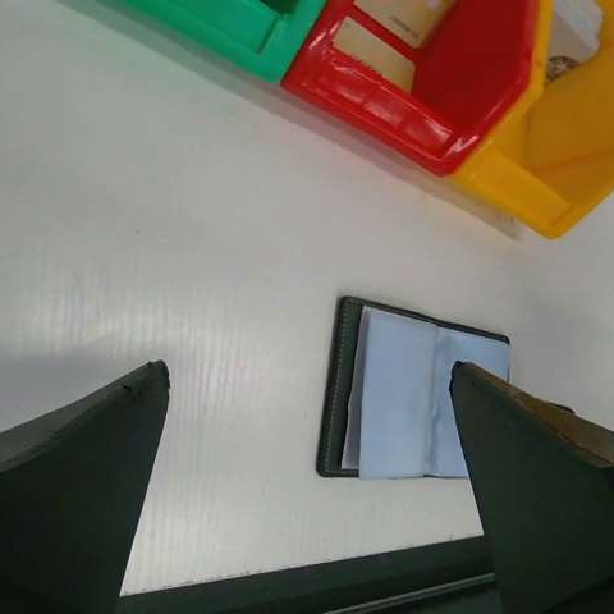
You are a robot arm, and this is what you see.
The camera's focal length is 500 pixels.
Query: need to line the fingers up with the tan credit card at 411,19, which way, left or right?
Result: right
Query: How big is the gap between the gripper tips and the card holder at 349,314? [cm] Round it.
Result: about 14 centimetres
Query: How far must the jaws travel forward to reach the level of the tan credit card at 411,19? [cm] Round it.
Result: about 26 centimetres
